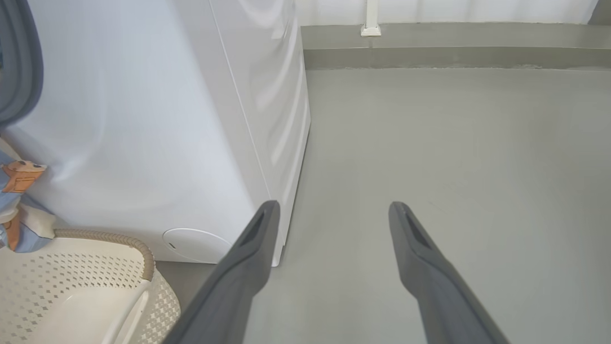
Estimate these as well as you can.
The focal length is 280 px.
**Question:** Given the point at (383,31) and the point at (520,303), return the one closer to the camera. Answer in JSON.
**Answer:** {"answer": "point at (520,303)"}

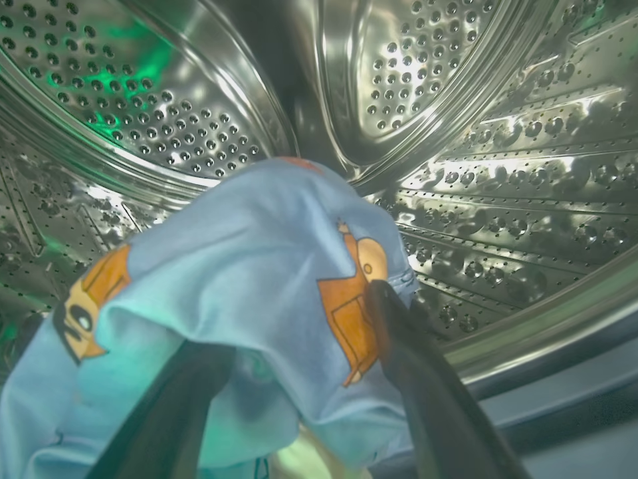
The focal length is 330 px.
**Question:** Given the point at (425,90) and the clothes at pixel (242,259), return the one closer to the camera. Answer in JSON.
**Answer:** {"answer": "clothes at pixel (242,259)"}

